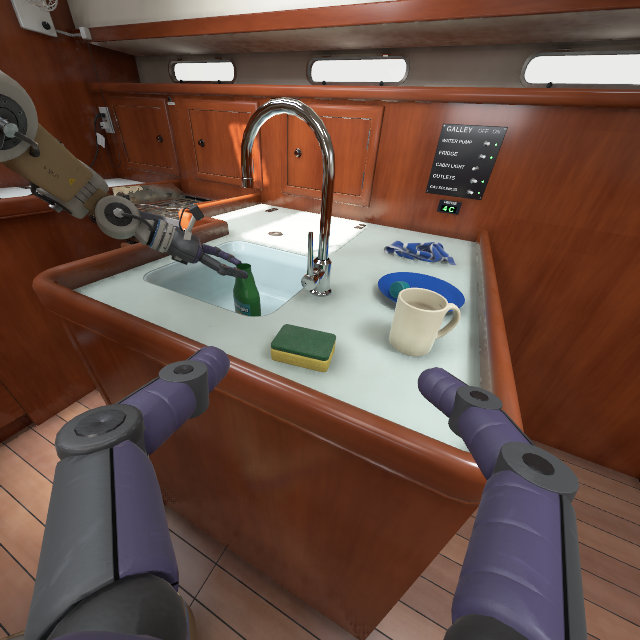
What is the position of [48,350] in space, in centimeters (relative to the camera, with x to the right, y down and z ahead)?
(-121.8, 13.7, 123.3)

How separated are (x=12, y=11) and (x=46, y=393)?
66.53 inches

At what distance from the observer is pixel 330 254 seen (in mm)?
864

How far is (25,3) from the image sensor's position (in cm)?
121.1

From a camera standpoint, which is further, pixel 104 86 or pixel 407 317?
pixel 104 86

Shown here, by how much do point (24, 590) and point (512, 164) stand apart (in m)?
2.053

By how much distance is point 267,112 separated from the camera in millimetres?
502

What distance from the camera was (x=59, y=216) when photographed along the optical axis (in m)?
1.134

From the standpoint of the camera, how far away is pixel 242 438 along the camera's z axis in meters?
0.489

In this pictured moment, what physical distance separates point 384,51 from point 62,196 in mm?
1369

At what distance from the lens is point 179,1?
1.118 metres

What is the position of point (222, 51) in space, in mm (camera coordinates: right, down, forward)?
(-494, -1361, 1394)

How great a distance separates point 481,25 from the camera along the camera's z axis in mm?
870

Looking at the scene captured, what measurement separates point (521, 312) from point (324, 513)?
110.6 centimetres

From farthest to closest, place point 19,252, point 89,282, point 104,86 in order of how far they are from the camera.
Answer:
point 104,86 > point 19,252 > point 89,282

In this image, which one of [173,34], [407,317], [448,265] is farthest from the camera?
[173,34]

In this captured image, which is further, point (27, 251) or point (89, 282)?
point (27, 251)

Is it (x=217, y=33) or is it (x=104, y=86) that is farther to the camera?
(x=104, y=86)

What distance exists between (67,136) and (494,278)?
214.6cm

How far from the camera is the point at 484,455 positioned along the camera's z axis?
87mm

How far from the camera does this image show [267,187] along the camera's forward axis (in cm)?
134.8

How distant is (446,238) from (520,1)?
0.646 m

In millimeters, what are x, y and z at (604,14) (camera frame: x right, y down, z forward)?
(771, -828, 745)
